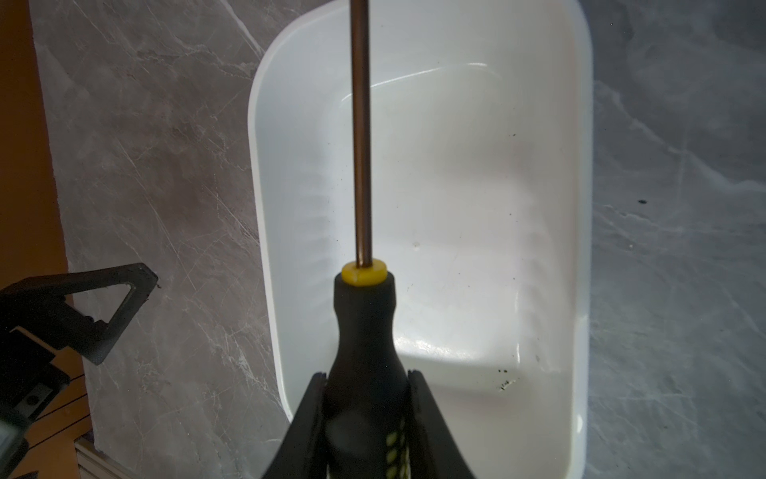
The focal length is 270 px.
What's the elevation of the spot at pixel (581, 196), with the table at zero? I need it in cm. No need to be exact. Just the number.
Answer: 7
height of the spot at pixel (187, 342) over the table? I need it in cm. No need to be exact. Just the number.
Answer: 0
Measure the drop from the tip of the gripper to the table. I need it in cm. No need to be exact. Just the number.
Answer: 11
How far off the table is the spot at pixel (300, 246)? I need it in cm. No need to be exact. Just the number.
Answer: 4
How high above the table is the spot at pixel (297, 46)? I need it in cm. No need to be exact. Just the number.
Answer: 6
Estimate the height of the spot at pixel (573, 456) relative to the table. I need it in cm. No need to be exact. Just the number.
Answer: 7
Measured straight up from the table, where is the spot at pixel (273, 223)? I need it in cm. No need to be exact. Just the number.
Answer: 6
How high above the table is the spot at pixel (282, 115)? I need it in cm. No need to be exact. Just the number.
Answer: 5
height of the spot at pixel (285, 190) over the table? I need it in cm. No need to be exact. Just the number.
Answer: 5
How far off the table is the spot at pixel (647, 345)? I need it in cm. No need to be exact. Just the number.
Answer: 0
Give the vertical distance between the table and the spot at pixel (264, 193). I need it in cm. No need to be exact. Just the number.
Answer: 6
